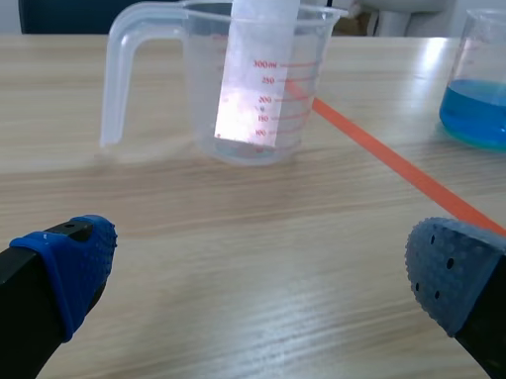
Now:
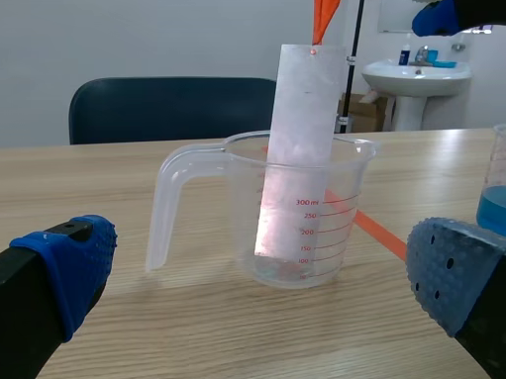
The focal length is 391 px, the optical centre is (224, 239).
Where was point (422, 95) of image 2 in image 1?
[406, 10]
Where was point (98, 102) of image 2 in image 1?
out of view
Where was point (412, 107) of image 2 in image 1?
[395, 23]
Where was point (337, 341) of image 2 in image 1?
[291, 210]
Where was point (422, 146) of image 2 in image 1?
[398, 51]
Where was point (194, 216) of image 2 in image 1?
[155, 103]
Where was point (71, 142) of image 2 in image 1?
[24, 35]
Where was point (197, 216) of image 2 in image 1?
[158, 103]
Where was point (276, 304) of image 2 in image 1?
[234, 179]
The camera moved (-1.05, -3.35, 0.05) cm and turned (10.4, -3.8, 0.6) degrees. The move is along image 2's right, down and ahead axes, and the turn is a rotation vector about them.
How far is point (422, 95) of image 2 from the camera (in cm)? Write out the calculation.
Same point in image 1: (406, 10)
Lens distortion: small
Corrected for the turn = (406, 10) rotated by (-10.4, 3.8, -0.6) degrees = (420, 90)
Parallax in y = 90 - 95 = -5 px, too small to triangulate
Depth ≈ 206.0 cm
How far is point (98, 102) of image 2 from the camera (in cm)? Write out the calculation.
Same point in image 1: out of view, so can't triangulate
Depth ≈ 70.0 cm
